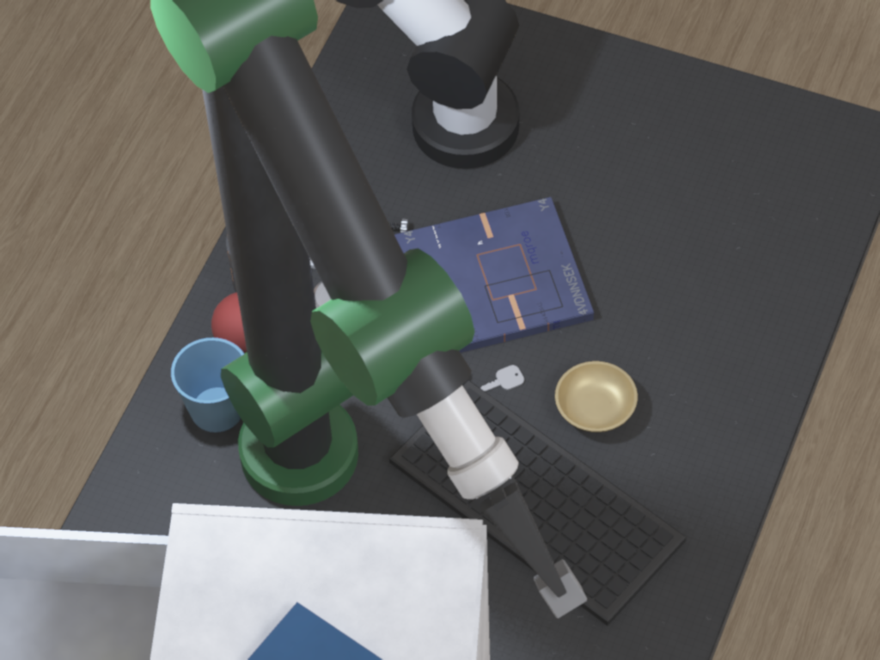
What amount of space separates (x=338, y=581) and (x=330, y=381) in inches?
18.94

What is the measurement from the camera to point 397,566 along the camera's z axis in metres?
2.20

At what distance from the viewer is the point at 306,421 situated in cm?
266.3

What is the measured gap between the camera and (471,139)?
117.86 inches

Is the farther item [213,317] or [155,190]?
[155,190]

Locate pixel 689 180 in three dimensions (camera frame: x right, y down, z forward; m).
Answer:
(0.287, -0.171, 2.996)

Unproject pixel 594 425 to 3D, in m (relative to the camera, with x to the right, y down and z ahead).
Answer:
(0.166, 0.103, 2.815)

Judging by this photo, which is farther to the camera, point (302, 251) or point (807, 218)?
point (807, 218)

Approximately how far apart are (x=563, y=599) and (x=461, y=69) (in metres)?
0.78

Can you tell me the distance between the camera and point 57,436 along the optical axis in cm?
372.5

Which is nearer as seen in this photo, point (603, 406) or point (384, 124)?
point (603, 406)

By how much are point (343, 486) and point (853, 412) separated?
115.8 centimetres

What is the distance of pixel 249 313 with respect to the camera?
2.53 meters

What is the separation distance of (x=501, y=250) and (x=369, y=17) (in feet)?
1.27

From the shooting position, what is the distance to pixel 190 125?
4026 millimetres

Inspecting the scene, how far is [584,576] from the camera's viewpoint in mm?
2702

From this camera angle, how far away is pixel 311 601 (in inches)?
86.15
